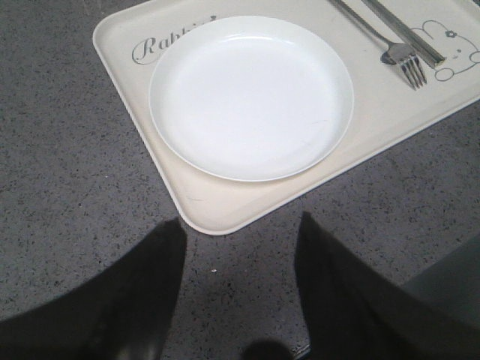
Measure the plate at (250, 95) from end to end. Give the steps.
True span ≈ 18.4 cm
Opposite edges: (149, 99), (352, 99)
Span in pixels = 352 - 149 = 203 px
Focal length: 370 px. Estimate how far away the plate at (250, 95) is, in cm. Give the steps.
Depth = focal length * true span / span in pixels = 370 * 18.4 / 203 = 33.5 cm
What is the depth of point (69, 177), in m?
0.317
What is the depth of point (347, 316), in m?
0.082
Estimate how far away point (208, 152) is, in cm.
32.4
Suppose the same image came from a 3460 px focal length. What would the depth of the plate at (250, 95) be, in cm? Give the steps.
Depth = focal length * true span / span in pixels = 3460 * 18.4 / 203 = 313.6 cm
